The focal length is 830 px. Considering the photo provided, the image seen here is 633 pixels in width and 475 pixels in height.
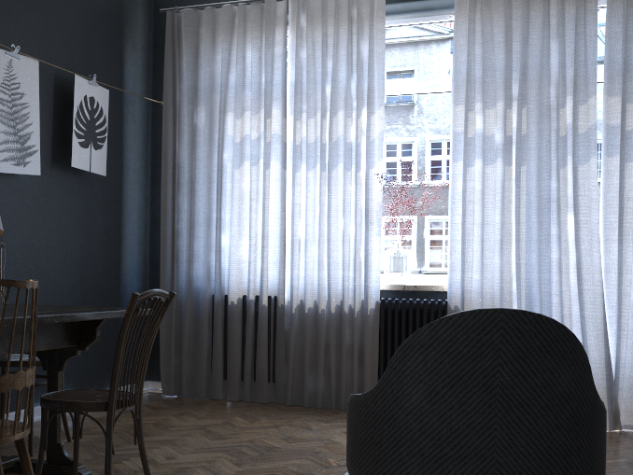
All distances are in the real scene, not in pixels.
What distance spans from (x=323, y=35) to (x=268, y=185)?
1.05m

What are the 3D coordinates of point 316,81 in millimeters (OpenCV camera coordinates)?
(-8, -1043, 5634)

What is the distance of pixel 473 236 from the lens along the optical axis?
208 inches

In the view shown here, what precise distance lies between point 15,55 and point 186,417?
232cm

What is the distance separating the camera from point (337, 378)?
18.0 feet

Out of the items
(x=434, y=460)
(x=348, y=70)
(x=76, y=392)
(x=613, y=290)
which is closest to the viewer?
(x=434, y=460)

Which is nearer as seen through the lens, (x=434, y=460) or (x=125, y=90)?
(x=434, y=460)

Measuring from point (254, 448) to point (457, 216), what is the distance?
2.06 metres

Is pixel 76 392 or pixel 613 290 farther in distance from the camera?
pixel 613 290

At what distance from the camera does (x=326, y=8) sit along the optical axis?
5.63 meters

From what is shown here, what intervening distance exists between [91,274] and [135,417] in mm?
2404

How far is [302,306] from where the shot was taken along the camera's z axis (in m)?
5.59

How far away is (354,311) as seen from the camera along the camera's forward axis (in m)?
5.43

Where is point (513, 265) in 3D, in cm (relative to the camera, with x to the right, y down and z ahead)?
(121, 18, 521)

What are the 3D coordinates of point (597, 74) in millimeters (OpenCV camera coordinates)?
(1671, -972, 5153)

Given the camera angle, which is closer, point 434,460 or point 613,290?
point 434,460

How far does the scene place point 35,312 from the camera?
8.37ft

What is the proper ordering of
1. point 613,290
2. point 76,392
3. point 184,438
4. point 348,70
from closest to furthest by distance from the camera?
point 76,392 < point 184,438 < point 613,290 < point 348,70

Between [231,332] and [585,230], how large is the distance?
2.39 metres

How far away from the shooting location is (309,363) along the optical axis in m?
5.52

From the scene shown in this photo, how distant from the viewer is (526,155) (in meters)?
5.19

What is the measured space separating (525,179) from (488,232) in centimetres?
39

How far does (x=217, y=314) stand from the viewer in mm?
5745
